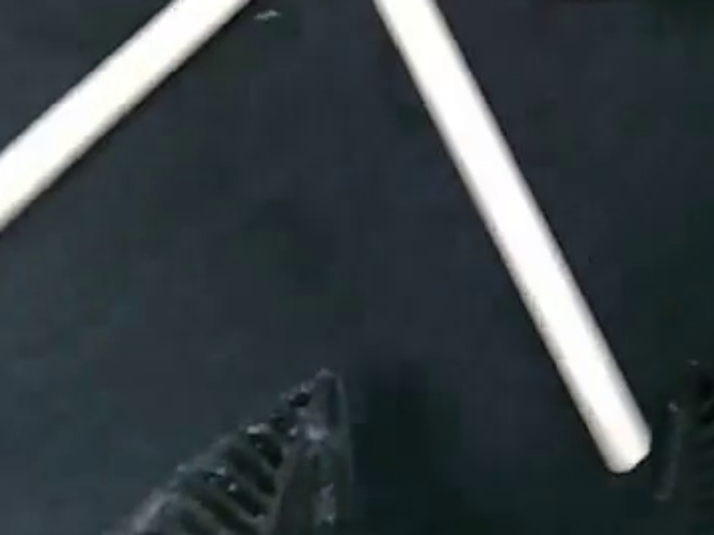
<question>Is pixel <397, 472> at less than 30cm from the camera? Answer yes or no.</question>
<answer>Yes</answer>
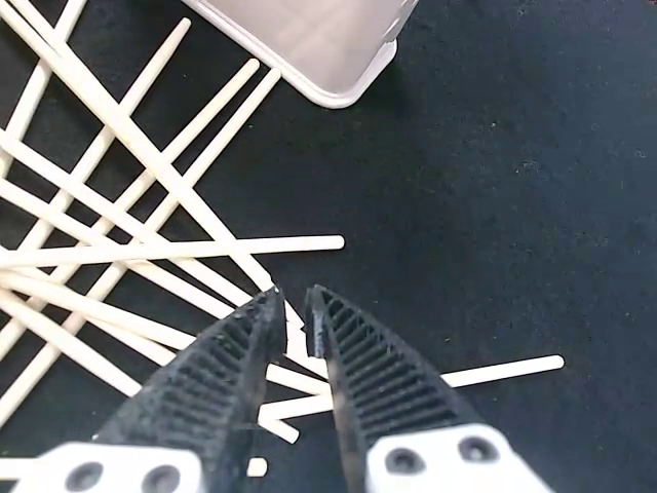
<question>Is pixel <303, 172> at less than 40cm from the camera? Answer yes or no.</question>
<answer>Yes</answer>
